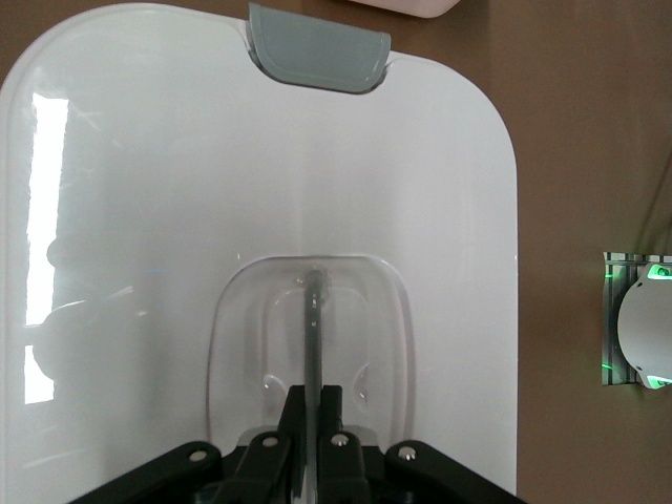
The distance from the camera to the surface at x=558, y=318 is 21.7 in.
Comparing the surface at x=649, y=162 and the surface at x=359, y=159, the smaller distance from the camera belongs to the surface at x=359, y=159.
Measured in 3D, the distance from the surface at x=180, y=455 to the surface at x=469, y=453 is 5.5 in.
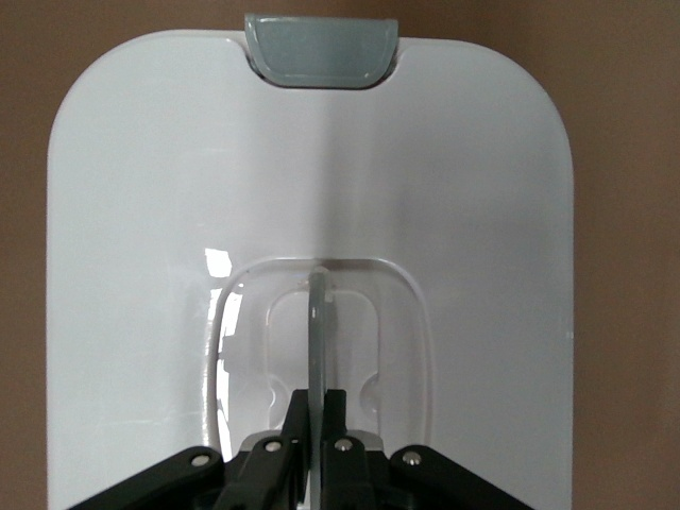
The distance from the camera to the surface at x=466, y=427 is 7.9 in.
Comparing the surface at x=514, y=191 and the surface at x=608, y=473, the smaller distance from the camera belongs to the surface at x=514, y=191.
Measured in 3D, the distance from the surface at x=222, y=410 to the surface at x=608, y=473 is 14.2 in.
